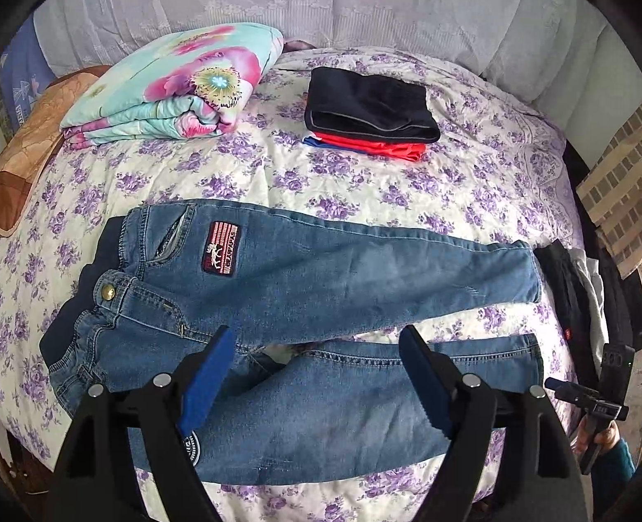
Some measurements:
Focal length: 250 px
The surface at (241, 408) lies at roughly 19.7 cm from the camera.
The actual distance between the surface at (241, 408) and the surface at (265, 91) is close to 58.7 cm.
Looking through the camera, the surface at (200, 172) is about 31.9 cm away.
The distance from the surface at (354, 146) to the surface at (225, 211) is 25.3 cm.
The distance between the lens and the surface at (225, 211) is 27.7 cm.
The surface at (354, 146) lies at roughly 40.4 cm from the camera.
From the viewpoint of this photo, the surface at (175, 215) is 25.4 cm away.
